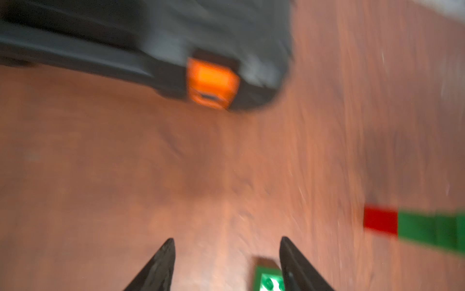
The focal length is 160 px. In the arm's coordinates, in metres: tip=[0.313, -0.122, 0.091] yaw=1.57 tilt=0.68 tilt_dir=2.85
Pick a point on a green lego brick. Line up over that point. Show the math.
Green lego brick: pixel (268, 281)
Spot straight below the gripper: (211, 214)
Error right in the image ≈ 0.063 m
Error up in the image ≈ -0.067 m
Image right, in the arm's axes = (cos(yaw), sin(yaw)) = (cos(1.57), sin(1.57)) = (0.001, 1.000)
Image up, in the arm's axes = (-sin(yaw), cos(yaw)) = (-1.000, 0.001)
Move = error right · image right + error up · image up = 0.063 · (0.001, 1.000) + (-0.067) · (-1.000, 0.001) = (0.067, 0.063) m
New position = tip + move = (0.313, -0.122) + (0.067, 0.063) = (0.380, -0.059) m
Length of the move = √(0.067² + 0.063²) = 0.092 m
Already lined up (within 0.02 m)? 0.092 ≥ 0.02, so no
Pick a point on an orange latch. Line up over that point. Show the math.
Orange latch: pixel (213, 81)
Spot straight below the gripper: (211, 214)
Error right in the image ≈ -0.006 m
Error up in the image ≈ 0.113 m
Image right, in the arm's axes = (cos(yaw), sin(yaw)) = (cos(1.57), sin(1.57)) = (0.001, 1.000)
Image up, in the arm's axes = (-sin(yaw), cos(yaw)) = (-1.000, 0.001)
Move = error right · image right + error up · image up = -0.006 · (0.001, 1.000) + 0.113 · (-1.000, 0.001) = (-0.113, -0.006) m
New position = tip + move = (0.313, -0.122) + (-0.113, -0.006) = (0.200, -0.128) m
Length of the move = √((-0.113)² + (-0.006)²) = 0.113 m
Already lined up (within 0.02 m)? 0.113 ≥ 0.02, so no
